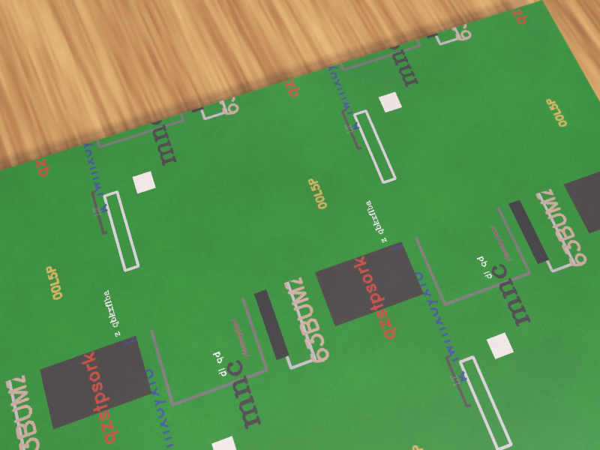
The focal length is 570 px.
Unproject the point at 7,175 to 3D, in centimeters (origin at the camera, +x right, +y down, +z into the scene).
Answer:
(-10.1, -1.7, 19.7)

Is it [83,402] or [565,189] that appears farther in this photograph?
[565,189]

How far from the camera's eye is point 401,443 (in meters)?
0.17

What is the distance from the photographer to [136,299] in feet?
0.61

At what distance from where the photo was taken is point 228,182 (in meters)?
0.20

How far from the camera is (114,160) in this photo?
0.653 feet

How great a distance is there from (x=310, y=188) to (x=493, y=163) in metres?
0.06

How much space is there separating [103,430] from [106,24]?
155 mm

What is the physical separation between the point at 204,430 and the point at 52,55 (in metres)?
0.16

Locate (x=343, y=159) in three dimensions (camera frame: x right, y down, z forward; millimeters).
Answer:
(15, -23, 200)

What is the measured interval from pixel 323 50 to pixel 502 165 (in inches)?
3.27

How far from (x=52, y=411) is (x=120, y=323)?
32 mm

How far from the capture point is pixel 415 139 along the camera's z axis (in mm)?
202

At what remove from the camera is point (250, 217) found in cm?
19.4

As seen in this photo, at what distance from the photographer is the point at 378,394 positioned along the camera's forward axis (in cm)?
17.8

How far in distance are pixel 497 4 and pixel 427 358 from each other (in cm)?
14.8

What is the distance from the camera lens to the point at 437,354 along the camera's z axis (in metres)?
0.18

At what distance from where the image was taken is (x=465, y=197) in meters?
0.20

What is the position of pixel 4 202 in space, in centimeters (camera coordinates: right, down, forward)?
(-10.0, -0.8, 19.5)
